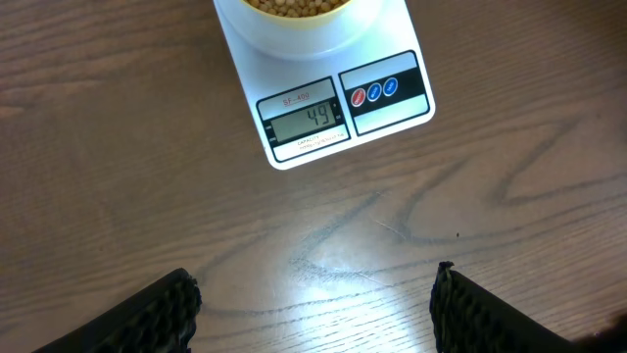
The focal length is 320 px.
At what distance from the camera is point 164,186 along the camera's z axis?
28.8 centimetres

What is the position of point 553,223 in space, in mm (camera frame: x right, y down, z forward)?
(221, 43, 293)

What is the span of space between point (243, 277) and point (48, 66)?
0.260 meters

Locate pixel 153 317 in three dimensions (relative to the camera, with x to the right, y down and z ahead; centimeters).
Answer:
(-3.9, 3.4, 7.6)

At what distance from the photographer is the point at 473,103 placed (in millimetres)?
289

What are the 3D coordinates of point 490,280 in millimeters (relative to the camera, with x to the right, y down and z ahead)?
(162, 96, 294)

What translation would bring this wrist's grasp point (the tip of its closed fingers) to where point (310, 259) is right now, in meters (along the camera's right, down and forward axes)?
(-0.004, 0.041, 0.197)

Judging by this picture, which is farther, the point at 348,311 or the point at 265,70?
the point at 348,311

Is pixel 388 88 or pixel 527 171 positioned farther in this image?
pixel 527 171

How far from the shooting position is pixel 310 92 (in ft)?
0.873

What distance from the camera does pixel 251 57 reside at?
0.263 metres

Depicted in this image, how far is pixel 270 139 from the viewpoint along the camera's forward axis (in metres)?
0.270

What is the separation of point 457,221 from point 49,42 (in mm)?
404

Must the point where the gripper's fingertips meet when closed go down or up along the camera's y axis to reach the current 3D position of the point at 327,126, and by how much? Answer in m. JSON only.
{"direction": "up", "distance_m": 0.076}

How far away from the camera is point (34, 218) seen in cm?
28.8

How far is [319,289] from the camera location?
11.52 inches

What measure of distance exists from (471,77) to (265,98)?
187mm

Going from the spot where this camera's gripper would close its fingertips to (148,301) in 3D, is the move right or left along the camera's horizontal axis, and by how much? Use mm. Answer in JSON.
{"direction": "left", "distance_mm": 38}

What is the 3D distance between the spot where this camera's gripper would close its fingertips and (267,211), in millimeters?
199

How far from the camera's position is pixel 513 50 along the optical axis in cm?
28.8

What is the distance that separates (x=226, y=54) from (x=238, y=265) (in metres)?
0.191

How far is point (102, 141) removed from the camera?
0.287 meters

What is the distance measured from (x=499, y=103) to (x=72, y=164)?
39.4cm

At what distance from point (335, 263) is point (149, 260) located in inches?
6.72
